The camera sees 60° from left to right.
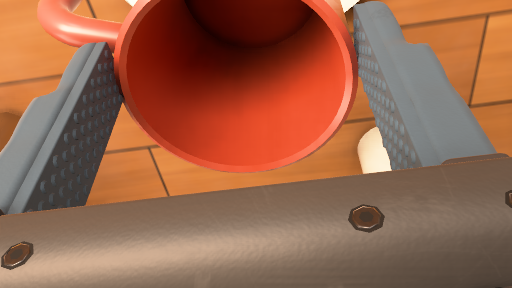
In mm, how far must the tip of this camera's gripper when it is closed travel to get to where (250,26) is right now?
85

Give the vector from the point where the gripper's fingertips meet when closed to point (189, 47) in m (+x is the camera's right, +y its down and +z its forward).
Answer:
(-0.024, -0.014, 0.061)

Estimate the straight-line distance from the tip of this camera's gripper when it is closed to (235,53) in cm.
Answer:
8.4

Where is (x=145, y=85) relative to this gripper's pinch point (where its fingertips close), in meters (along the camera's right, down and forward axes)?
(-0.033, 0.010, 0.015)

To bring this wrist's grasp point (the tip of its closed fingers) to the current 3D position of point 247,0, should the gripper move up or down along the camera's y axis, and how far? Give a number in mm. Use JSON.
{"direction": "up", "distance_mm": 39}

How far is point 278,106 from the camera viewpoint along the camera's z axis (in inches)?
7.61

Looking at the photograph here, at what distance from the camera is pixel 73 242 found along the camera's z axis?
0.065 m

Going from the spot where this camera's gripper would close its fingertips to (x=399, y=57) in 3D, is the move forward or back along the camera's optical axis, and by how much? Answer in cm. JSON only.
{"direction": "back", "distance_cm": 3.8}

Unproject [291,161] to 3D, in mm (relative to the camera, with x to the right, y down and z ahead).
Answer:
(13, 7, 167)

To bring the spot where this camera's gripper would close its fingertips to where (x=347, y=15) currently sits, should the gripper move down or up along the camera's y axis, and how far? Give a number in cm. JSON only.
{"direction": "up", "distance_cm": 9.1}

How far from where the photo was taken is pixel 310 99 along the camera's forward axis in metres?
0.180

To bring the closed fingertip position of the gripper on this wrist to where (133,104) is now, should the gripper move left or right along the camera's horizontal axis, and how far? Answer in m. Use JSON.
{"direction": "left", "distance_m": 0.035}

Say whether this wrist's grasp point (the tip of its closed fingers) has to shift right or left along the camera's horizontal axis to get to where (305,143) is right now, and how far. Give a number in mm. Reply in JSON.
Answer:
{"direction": "right", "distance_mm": 26}

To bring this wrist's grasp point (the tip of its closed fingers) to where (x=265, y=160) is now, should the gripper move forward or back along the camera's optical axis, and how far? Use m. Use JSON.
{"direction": "forward", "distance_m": 0.022}

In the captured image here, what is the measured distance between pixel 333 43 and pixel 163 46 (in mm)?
70

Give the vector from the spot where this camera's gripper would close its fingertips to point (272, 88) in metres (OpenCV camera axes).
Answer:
(0.015, 0.006, 0.056)

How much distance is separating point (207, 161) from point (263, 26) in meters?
0.092

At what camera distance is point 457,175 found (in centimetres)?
6.4

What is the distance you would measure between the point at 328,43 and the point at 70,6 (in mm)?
100

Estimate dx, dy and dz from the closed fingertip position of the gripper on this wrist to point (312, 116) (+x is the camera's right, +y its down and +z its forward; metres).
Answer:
(0.030, 0.021, 0.023)
